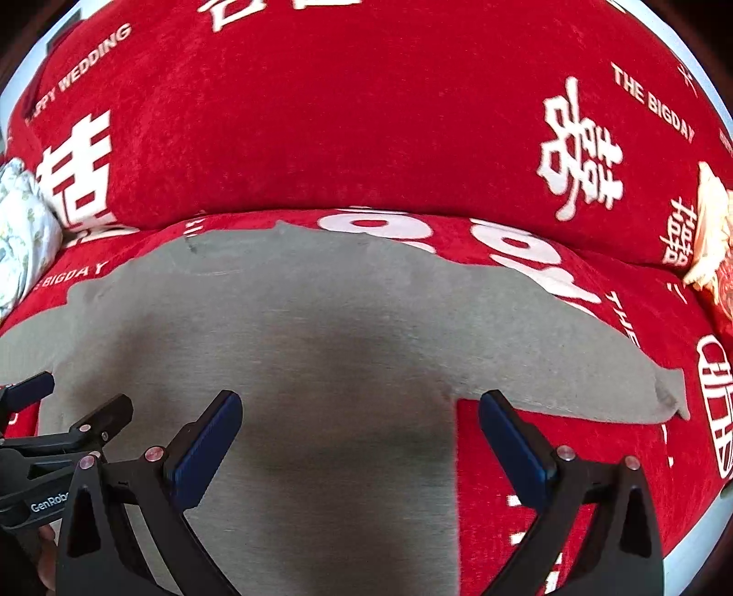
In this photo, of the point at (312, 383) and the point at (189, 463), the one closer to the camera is the point at (189, 463).
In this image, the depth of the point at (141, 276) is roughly 263 mm.
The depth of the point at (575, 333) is 214 mm.
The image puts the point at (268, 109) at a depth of 247 mm.
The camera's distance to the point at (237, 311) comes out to 230 mm.
